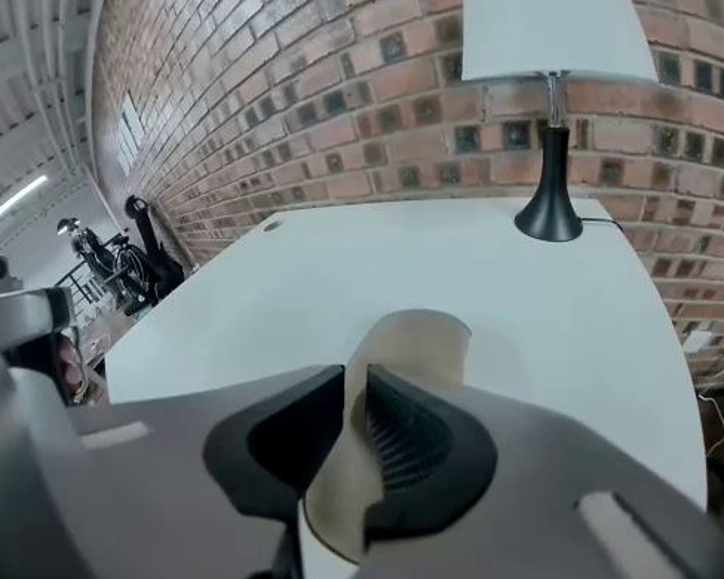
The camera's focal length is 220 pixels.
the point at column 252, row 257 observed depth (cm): 45
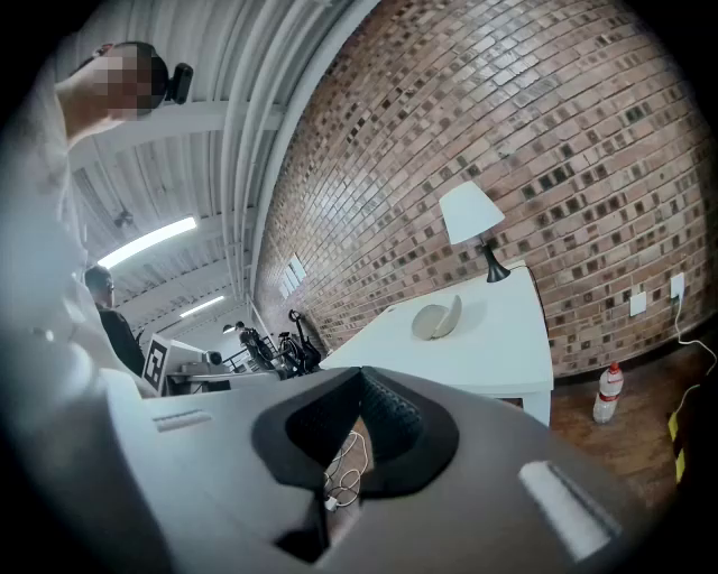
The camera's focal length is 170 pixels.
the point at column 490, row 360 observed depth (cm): 26
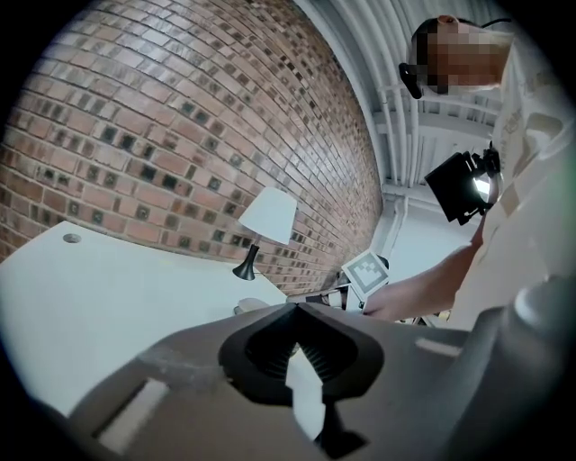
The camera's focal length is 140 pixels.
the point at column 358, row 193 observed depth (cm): 136
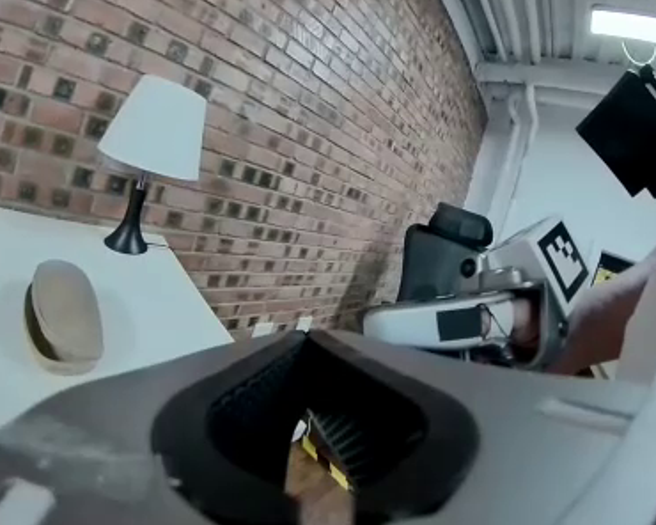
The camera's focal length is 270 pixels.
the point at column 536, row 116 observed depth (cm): 171
